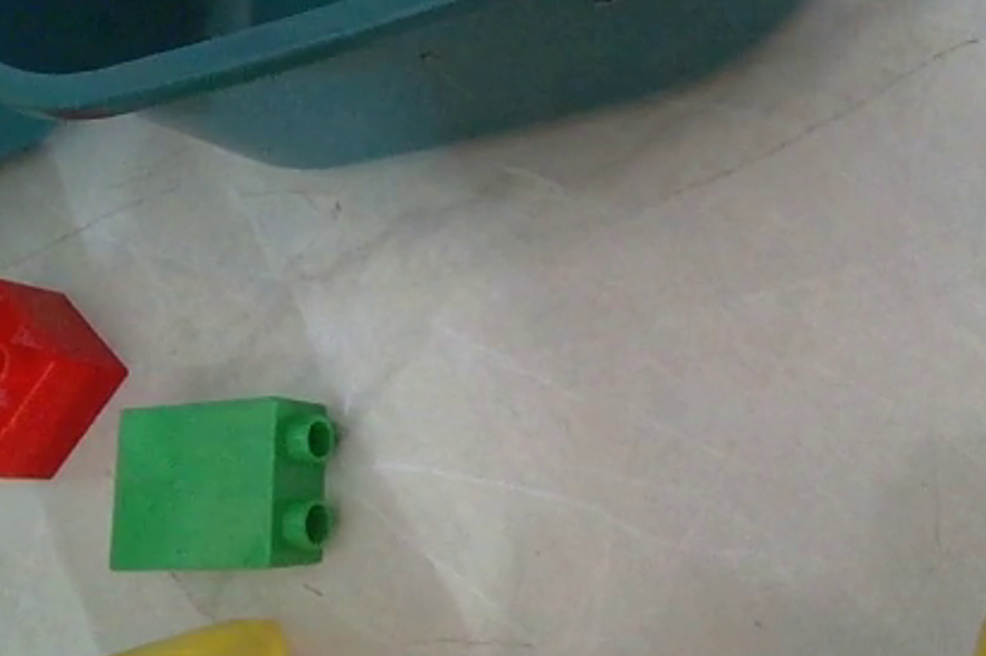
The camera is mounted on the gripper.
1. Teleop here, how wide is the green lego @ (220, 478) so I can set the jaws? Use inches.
around 1.6 inches
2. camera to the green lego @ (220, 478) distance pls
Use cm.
around 17.5 centimetres
